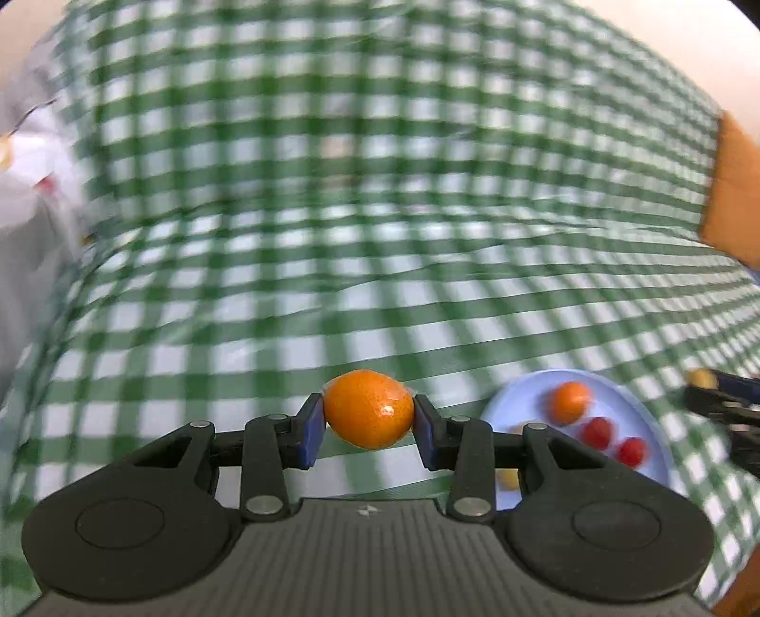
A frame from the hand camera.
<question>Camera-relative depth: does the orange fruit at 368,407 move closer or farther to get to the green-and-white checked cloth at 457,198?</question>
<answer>Farther</answer>
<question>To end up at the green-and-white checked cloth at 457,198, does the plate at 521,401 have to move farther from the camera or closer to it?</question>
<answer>Farther</answer>
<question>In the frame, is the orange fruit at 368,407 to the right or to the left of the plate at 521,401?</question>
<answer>Left</answer>
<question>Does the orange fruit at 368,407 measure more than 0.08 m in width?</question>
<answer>Nope</answer>
